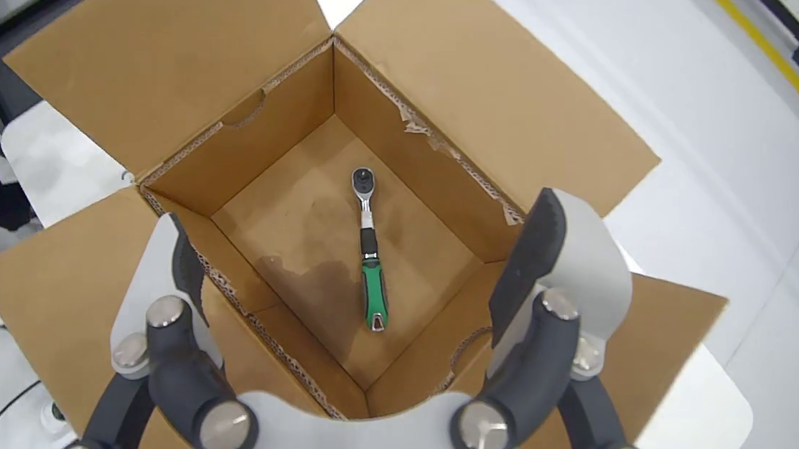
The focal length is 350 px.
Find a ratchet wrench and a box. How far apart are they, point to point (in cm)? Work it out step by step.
Ratchet wrench: at (371, 258), depth ≈ 41.8 cm
Box: at (136, 50), depth ≈ 25.1 cm
Offset across the image ≈ 26.0 cm
Depth offset = 41.8 - 25.1 = 16.7 cm
Straight-line distance = √(offset across the image² + depth offset²) = √(26.0² + 16.7²) = 30.9 cm
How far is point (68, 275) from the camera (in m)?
0.236
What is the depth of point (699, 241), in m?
1.169
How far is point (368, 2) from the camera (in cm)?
33.1
